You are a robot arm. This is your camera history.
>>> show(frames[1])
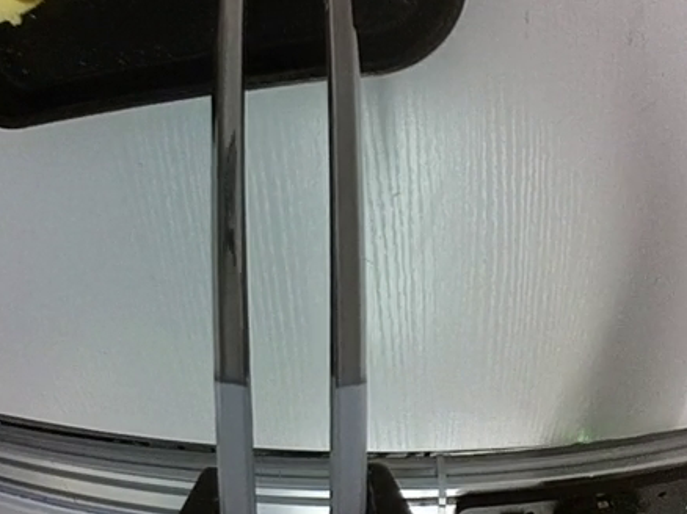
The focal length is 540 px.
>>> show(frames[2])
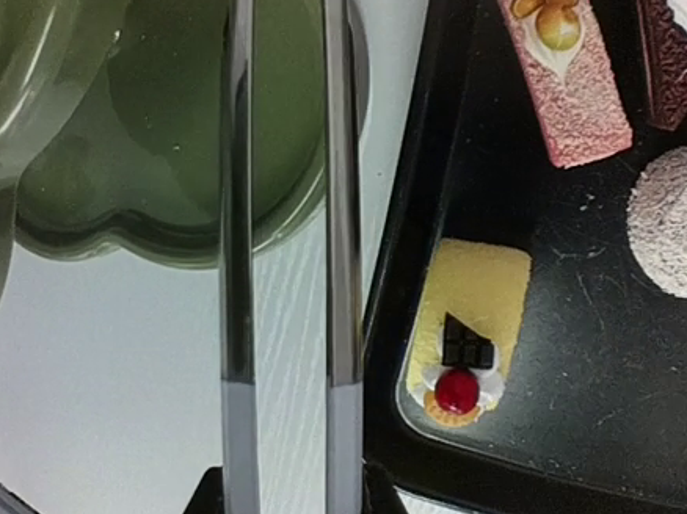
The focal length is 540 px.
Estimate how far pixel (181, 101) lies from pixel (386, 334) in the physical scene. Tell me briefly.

My estimate is 5 inches.

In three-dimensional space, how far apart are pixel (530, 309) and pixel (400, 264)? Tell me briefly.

~2 inches

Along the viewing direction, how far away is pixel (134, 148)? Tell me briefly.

10 inches.

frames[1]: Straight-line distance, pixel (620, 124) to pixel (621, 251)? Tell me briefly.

My estimate is 3 inches.

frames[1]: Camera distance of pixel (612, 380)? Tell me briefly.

That's 12 inches.

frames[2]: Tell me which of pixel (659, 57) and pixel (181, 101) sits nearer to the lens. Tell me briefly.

Pixel (659, 57), I think.

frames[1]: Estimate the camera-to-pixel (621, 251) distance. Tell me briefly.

That's 10 inches.

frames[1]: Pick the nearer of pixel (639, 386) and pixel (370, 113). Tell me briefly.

pixel (370, 113)

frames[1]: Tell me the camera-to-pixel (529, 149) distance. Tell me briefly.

9 inches or so.

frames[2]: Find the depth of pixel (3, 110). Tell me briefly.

3 inches from the camera.

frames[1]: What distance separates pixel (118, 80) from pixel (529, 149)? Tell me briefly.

Around 7 inches.

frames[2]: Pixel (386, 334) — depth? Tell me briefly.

Somewhere near 8 inches.

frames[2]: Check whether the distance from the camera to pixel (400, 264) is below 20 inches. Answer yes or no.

Yes

